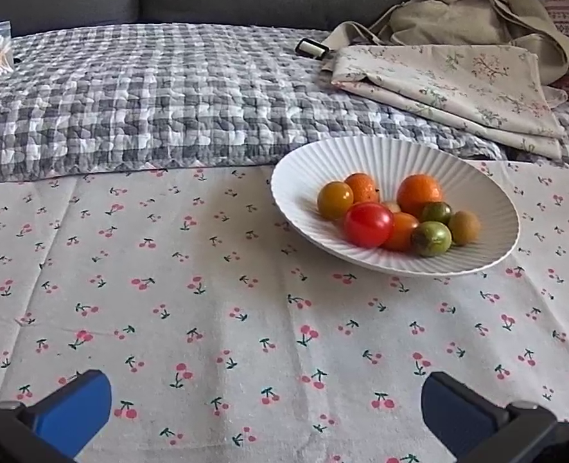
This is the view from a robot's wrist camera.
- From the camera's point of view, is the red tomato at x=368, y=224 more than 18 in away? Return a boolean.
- false
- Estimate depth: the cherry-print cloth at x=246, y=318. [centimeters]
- 32.4 cm
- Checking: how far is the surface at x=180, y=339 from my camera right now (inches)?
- 12.2 in
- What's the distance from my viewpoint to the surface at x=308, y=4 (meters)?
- 0.871 m
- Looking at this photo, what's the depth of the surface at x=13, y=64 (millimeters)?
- 612 mm
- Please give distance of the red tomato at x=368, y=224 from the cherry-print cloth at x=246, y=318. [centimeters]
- 11.4 cm
